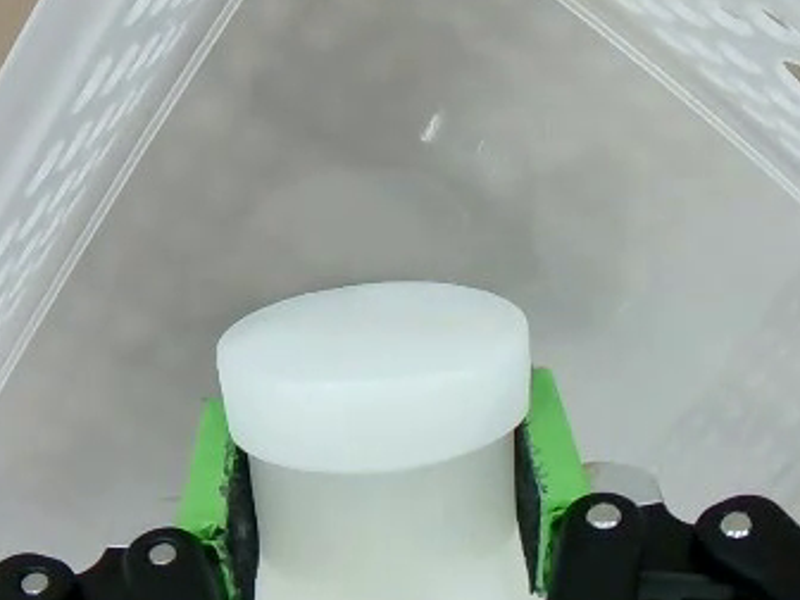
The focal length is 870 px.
- Quick one: is the white cap located at (386, 375) under 1 inch wide? Answer in JSON.
- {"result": false}
- How far is the white cap located at (386, 375) from me, looking through this camera? [inches] Roughly is fine. Answer in JSON.
- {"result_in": 5}
